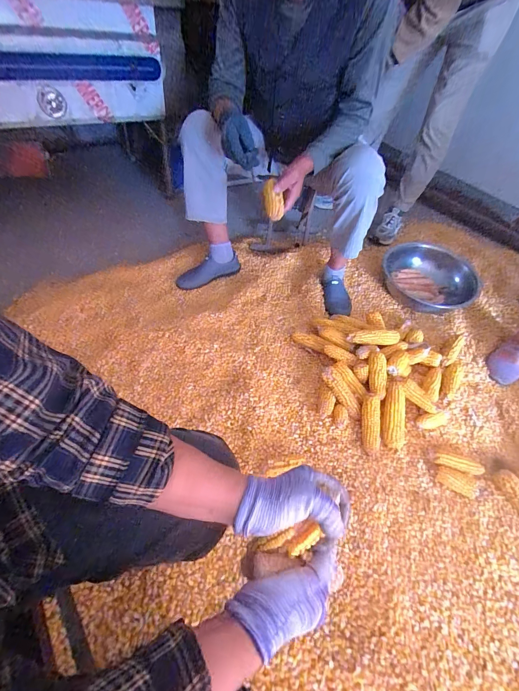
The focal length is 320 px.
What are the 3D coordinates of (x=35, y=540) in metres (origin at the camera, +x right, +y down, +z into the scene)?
(-0.223, 0.195, 0.318)

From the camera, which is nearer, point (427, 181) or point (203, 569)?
point (203, 569)

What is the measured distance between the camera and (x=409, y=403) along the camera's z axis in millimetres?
909

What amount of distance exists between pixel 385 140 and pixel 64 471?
2.619m

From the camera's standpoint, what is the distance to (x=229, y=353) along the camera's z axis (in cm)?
97.1

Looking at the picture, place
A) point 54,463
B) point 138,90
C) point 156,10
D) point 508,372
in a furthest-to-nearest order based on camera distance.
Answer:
1. point 138,90
2. point 156,10
3. point 508,372
4. point 54,463

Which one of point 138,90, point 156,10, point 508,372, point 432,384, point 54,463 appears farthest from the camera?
point 138,90

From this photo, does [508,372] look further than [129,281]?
No

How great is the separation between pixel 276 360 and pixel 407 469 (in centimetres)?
45.7

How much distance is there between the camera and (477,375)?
1005 millimetres

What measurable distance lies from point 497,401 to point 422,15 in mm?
1586

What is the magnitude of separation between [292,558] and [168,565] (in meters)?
0.395

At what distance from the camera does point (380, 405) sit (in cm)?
85.1

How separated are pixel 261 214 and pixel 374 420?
1.224 m

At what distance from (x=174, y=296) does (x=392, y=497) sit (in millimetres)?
965

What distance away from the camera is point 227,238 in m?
1.282

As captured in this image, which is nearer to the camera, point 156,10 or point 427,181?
point 156,10

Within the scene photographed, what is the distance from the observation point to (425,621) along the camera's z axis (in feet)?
1.920

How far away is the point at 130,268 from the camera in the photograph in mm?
1313

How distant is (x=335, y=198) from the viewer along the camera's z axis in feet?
3.473

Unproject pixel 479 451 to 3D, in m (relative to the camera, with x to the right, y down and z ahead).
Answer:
(0.581, 0.279, 0.840)

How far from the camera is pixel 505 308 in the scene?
4.221 feet

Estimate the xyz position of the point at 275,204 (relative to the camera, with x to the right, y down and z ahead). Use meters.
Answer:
(0.047, -0.411, 0.925)
